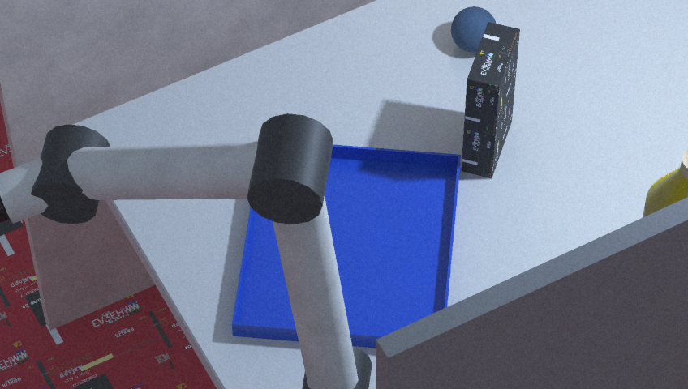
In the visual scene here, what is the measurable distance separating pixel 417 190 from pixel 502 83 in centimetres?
18.4

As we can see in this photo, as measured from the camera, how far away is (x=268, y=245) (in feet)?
8.47

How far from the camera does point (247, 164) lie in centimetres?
199.3

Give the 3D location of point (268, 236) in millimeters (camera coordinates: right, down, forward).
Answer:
(-87, 49, 2590)

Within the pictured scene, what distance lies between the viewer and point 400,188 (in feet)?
8.63

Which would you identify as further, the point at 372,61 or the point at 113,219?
the point at 113,219

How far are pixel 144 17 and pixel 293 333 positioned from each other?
0.67 meters

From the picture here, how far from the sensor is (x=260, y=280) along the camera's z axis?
2.55 metres

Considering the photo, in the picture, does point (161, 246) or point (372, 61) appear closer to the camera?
point (161, 246)

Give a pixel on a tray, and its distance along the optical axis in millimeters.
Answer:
[372,245], 2582 millimeters

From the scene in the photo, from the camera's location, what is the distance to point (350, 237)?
2.59 metres

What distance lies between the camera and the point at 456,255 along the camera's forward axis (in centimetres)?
257.6

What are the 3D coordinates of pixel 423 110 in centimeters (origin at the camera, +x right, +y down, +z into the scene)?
(9.7, -10.2, 270.5)

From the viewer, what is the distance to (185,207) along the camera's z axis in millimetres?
2619

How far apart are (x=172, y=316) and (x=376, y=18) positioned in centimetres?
82.4

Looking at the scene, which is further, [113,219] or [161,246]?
[113,219]

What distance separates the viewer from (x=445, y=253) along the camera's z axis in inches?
101.37

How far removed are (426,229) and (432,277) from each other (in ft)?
0.22
